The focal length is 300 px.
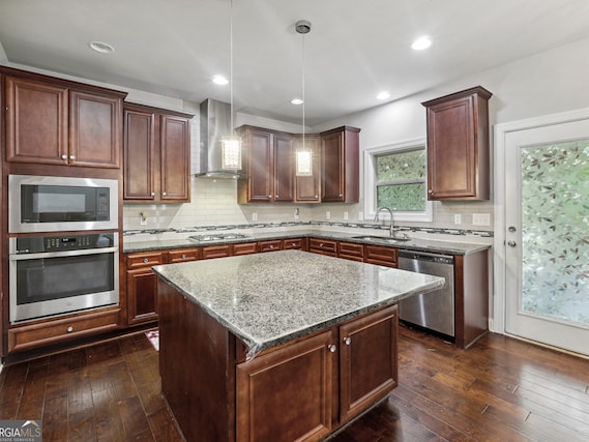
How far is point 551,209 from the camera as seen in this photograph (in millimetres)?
2757

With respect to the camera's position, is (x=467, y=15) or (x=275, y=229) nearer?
(x=467, y=15)

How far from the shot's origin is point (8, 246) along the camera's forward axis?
103 inches

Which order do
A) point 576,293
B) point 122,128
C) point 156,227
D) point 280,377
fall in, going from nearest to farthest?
point 280,377 → point 576,293 → point 122,128 → point 156,227

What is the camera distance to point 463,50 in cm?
276

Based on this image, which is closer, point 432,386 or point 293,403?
point 293,403

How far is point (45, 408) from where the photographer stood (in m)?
2.09

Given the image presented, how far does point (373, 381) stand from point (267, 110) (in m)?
4.00

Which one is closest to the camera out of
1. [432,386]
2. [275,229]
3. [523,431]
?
[523,431]

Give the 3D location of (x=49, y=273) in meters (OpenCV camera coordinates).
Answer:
(-2.18, 0.47, 2.80)

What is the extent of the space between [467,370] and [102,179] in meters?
3.71

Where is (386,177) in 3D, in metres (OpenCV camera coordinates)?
(1.36, -0.64, 4.42)

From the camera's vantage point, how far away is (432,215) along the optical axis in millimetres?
3701

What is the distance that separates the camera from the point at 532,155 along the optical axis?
2863 mm

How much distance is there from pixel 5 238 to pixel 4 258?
6.3 inches

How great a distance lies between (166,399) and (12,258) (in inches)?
70.4

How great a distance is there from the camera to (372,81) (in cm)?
348

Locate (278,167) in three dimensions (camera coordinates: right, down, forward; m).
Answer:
(-0.23, -0.84, 4.73)

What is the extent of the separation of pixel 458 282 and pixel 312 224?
120 inches

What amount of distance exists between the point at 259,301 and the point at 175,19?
231 cm

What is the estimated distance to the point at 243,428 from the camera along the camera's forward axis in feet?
4.05

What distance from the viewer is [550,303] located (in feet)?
9.14

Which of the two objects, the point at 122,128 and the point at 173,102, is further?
the point at 173,102
